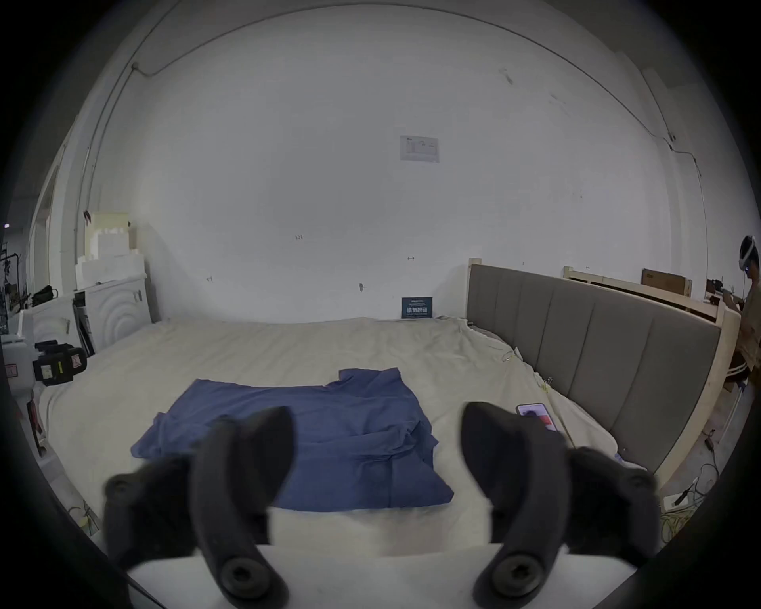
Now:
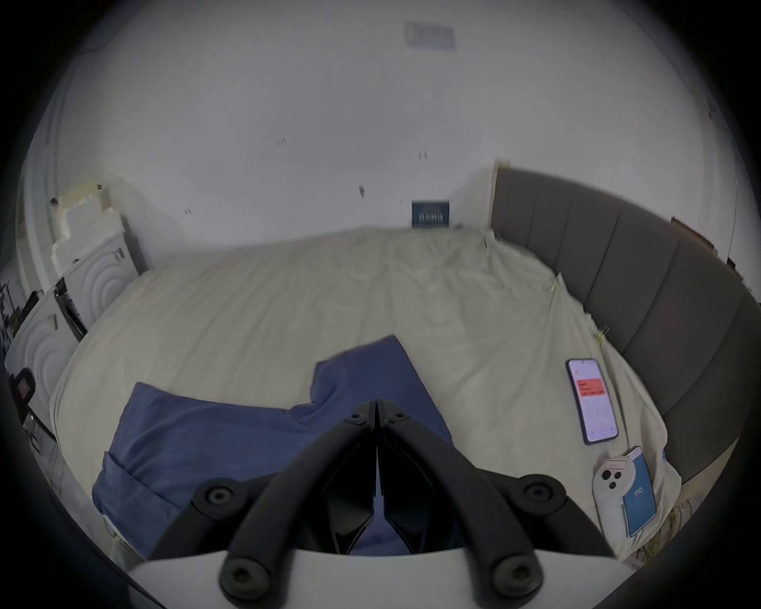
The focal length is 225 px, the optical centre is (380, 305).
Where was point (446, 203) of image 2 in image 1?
[430, 298]
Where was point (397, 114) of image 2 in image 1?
[392, 225]
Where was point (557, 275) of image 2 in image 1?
[514, 349]
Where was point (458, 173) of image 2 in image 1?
[439, 272]
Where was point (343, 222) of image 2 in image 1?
[344, 312]
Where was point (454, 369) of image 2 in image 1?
[428, 415]
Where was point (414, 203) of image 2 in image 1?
[403, 299]
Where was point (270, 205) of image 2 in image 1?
[284, 290]
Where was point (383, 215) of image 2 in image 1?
[377, 308]
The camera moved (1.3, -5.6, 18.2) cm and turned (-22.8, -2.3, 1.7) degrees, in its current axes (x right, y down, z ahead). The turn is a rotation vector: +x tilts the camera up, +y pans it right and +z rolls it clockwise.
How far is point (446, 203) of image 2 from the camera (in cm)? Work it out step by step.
Same point in image 1: (430, 298)
Lens distortion: too large to triangulate
Estimated depth: about 94.3 cm
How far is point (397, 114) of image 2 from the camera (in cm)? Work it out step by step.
Same point in image 1: (392, 225)
Lens distortion: too large to triangulate
Estimated depth: about 71.1 cm
